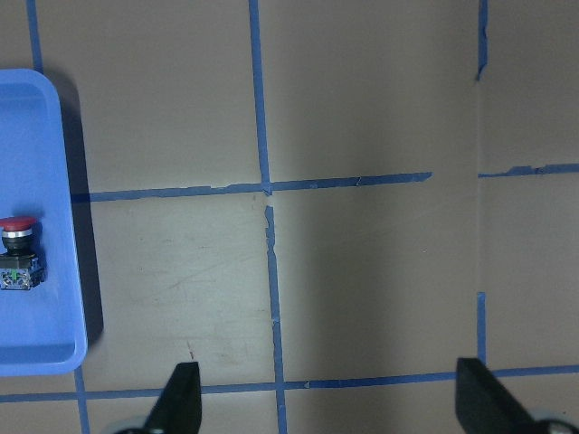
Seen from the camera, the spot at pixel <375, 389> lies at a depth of 0.50 metres.
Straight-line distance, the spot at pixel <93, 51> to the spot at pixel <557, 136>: 0.52 metres.
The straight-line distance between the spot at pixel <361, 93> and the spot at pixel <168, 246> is 0.28 metres.
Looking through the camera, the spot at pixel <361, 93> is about 0.46 metres away.
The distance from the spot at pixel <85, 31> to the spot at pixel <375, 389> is 0.52 metres.
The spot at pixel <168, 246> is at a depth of 0.48 metres.
